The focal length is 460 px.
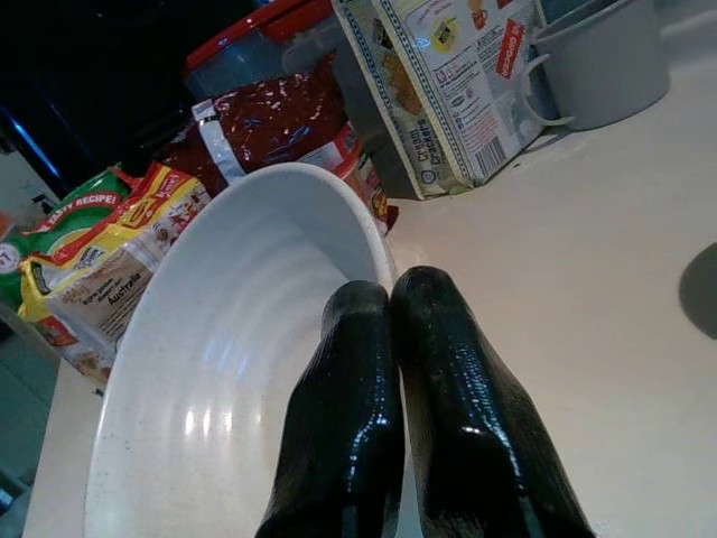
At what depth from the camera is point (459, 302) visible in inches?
3.25

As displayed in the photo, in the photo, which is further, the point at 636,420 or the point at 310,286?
the point at 310,286

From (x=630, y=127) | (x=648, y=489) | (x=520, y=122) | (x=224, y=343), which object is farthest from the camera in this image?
(x=520, y=122)

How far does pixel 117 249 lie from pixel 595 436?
300 millimetres

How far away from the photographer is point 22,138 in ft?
1.375

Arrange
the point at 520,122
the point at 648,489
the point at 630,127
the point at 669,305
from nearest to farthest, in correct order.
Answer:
the point at 648,489 → the point at 669,305 → the point at 630,127 → the point at 520,122

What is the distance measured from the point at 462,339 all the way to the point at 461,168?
32.7cm

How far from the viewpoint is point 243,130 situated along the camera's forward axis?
0.369 m

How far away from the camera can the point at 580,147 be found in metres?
0.346

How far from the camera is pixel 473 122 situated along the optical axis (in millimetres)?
361

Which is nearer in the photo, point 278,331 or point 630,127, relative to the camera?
point 278,331

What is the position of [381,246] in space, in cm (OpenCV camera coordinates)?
(0.6, -0.5, 11.8)

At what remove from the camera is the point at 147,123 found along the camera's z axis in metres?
0.450

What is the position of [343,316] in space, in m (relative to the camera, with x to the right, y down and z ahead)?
(-0.003, 0.010, 0.082)

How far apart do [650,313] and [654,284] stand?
1.9 centimetres

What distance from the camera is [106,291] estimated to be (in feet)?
0.977

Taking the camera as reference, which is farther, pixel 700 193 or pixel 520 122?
pixel 520 122

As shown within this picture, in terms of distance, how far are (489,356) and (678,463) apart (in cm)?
10.3

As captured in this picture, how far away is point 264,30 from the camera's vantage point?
16.35 inches

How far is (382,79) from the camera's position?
1.237 ft

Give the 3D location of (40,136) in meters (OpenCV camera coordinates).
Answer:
(-0.297, -0.120, 0.419)

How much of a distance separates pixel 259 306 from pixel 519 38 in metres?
0.316

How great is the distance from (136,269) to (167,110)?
22.1 centimetres
